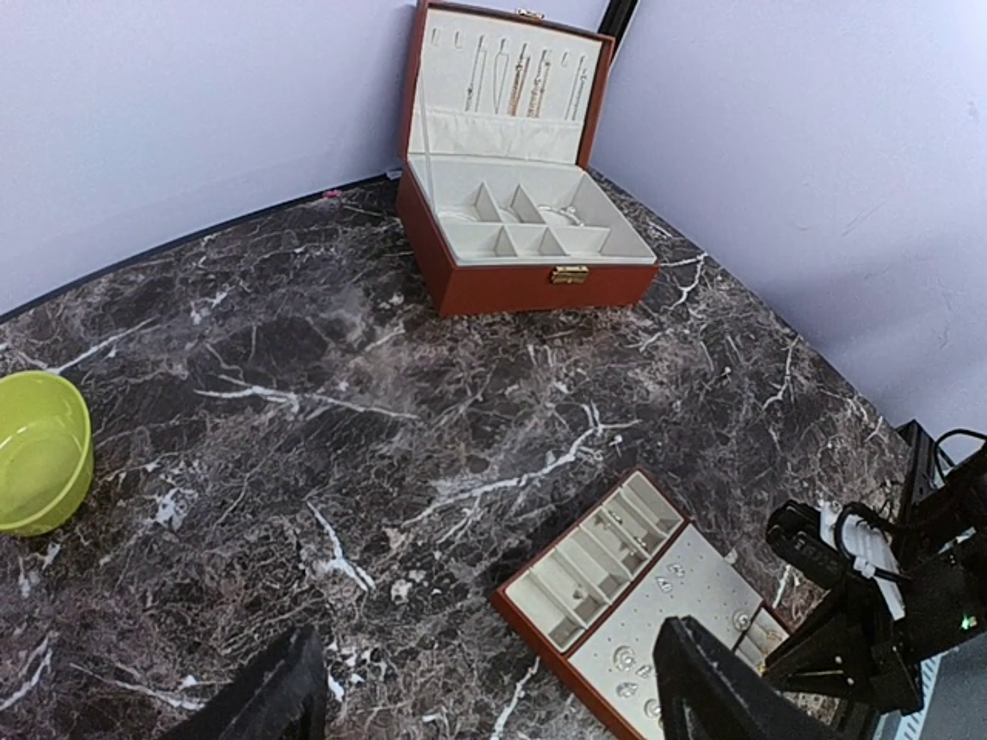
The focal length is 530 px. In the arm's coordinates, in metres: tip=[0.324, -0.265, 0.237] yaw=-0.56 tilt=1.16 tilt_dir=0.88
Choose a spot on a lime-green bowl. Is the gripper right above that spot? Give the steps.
Lime-green bowl: pixel (47, 435)
Going straight down, the gripper lands at: (383, 718)
Error right in the image ≈ -0.256 m
Error up in the image ≈ 0.132 m
Image right, in the arm's axes = (cos(yaw), sin(yaw)) = (cos(-0.56), sin(-0.56)) = (0.847, -0.531)
Image up, in the arm's axes = (-sin(yaw), cos(yaw)) = (0.531, 0.847)
Move = error right · image right + error up · image up = -0.256 · (0.847, -0.531) + 0.132 · (0.531, 0.847) = (-0.147, 0.248) m
Goal = tip + move = (0.324, -0.265) + (-0.147, 0.248) = (0.177, -0.017) m
Length of the move = √((-0.147)² + 0.248²) = 0.288 m
Lined up (within 0.02 m)? 0.288 ≥ 0.02, so no
